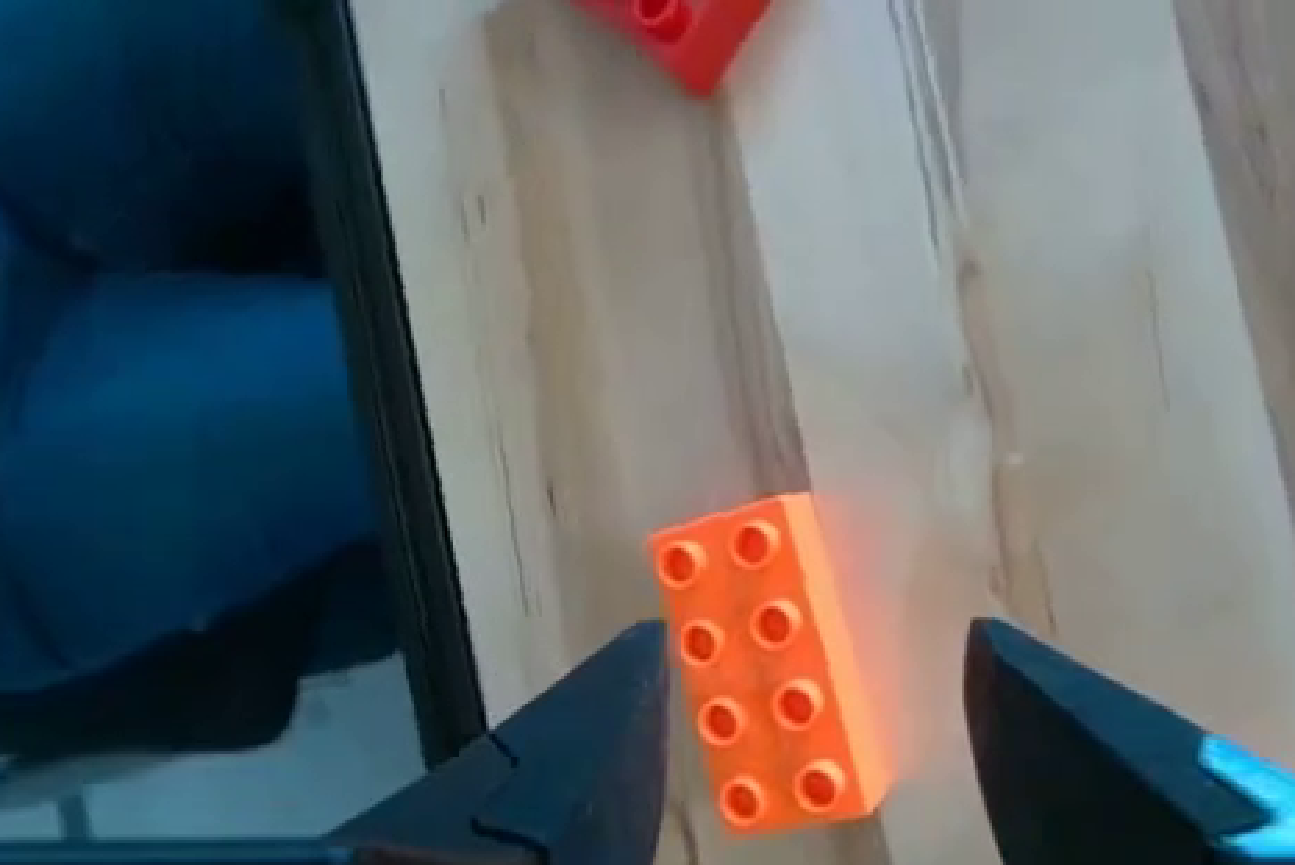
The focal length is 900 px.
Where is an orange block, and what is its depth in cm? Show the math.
Location: (768, 668)
Opposite edges: (726, 510), (814, 824)
Apparent size = sqrt((814 - 726)^2 + (824 - 510)^2) = 326 px
True size ≈ 6.5 cm
Depth = focal length * true size / apparent size = 900 * 6.5 / 326 = 17.9 cm
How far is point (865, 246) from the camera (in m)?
0.188
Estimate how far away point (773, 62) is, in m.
0.192
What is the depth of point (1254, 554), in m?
0.167
